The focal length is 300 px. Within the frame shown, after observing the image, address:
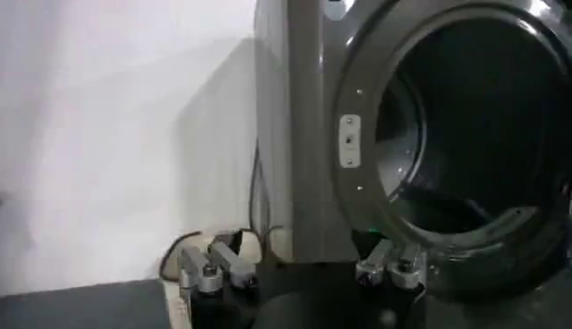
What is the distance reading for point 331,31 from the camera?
416 mm

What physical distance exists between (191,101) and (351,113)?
2.151ft

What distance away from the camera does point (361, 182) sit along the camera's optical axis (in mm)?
452

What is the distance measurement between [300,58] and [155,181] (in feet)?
2.377

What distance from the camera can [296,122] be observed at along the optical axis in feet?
1.438

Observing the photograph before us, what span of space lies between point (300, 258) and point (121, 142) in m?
0.744

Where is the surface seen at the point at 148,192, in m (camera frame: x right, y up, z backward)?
(-0.451, -0.079, -0.960)

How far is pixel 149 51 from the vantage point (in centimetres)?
89.7

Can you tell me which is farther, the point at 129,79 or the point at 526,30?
the point at 129,79

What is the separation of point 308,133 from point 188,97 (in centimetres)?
63.3

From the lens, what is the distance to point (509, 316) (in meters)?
0.524

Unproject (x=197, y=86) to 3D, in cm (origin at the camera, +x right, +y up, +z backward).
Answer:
(-28.3, 26.1, -93.8)

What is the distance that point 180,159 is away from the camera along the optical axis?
37.85 inches

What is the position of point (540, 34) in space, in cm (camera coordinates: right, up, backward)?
(44.1, 23.3, -51.1)

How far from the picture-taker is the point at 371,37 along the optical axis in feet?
1.409

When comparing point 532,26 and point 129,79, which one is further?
point 129,79

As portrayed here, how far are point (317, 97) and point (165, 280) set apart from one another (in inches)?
22.76

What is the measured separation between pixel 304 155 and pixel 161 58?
27.52 inches

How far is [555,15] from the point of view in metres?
0.499

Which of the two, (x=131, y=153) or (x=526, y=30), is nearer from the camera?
(x=526, y=30)

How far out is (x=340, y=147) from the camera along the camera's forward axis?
1.444 ft
